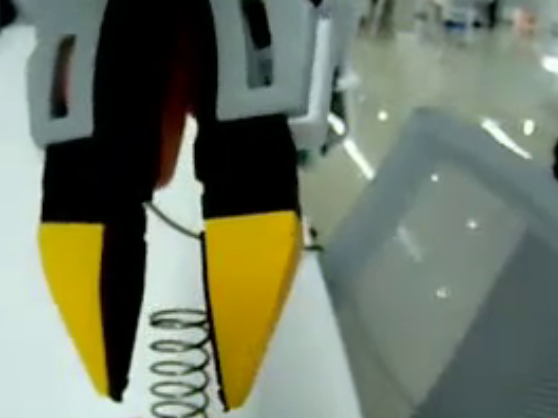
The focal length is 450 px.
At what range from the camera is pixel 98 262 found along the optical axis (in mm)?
99

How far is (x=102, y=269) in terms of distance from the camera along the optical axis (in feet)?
0.329

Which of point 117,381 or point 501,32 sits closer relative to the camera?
point 117,381

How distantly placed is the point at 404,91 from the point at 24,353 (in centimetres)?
354.2

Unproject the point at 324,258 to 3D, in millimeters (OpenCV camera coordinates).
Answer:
(41, 44, 398)

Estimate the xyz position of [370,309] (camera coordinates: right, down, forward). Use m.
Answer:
(0.075, 0.078, 0.345)

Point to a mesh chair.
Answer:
(542, 395)

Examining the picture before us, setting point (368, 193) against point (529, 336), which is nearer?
point (529, 336)

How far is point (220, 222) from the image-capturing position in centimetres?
9.7

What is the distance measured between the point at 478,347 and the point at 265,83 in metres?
0.238

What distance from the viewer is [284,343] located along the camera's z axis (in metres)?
0.308

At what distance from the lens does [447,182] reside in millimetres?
312

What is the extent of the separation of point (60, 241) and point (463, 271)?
26.4cm

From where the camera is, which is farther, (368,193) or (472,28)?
(472,28)

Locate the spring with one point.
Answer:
(180, 389)

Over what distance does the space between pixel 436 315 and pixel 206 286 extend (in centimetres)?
24.2

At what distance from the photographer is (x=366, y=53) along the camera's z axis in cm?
423.7

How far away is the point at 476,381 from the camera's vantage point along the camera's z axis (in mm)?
254

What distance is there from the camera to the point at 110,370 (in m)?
0.103
